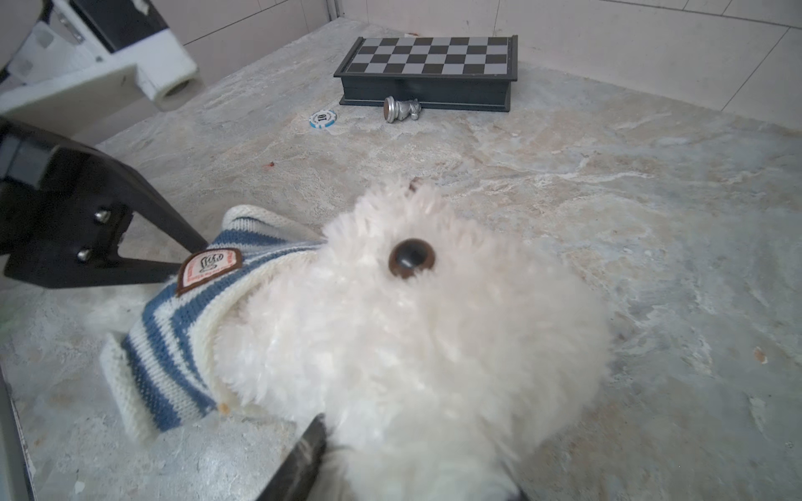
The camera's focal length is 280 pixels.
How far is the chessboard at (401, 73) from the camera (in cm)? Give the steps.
Actual size ≈ 24.7 cm
Endpoints: (334, 73), (516, 73)
Size in pixels = 516 - 334 = 182 px
Distance from the camera = focal length · actual size / size in pixels = 280 · 24.7 / 182 = 38.0 cm
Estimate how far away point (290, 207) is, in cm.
32.7
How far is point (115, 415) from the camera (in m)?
0.223
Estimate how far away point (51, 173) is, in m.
0.119
